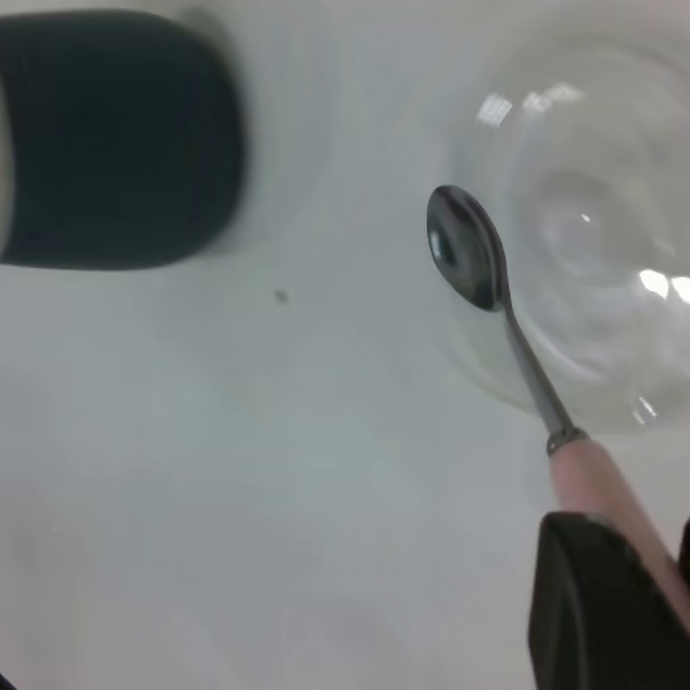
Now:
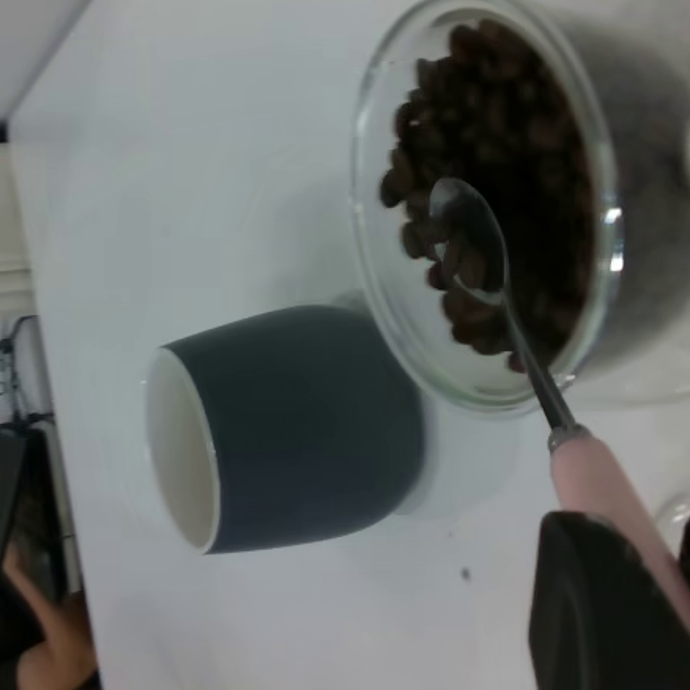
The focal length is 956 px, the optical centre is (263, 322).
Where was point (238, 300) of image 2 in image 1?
hidden
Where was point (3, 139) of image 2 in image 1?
out of view
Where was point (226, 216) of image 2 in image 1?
out of view
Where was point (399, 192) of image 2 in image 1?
out of view
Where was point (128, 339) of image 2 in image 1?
out of view
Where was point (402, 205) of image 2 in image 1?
out of view
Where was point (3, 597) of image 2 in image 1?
out of view
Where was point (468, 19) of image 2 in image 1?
out of view
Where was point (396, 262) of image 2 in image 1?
out of view
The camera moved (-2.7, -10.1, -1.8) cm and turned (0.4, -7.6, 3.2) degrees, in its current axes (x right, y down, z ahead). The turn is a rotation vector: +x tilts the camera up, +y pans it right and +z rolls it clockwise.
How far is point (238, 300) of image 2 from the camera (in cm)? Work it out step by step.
Match in image 1: hidden, so can't triangulate
Depth ≈ 51.5 cm
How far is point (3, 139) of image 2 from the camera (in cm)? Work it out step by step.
Match in image 1: out of view, so can't triangulate
Depth ≈ 99.4 cm
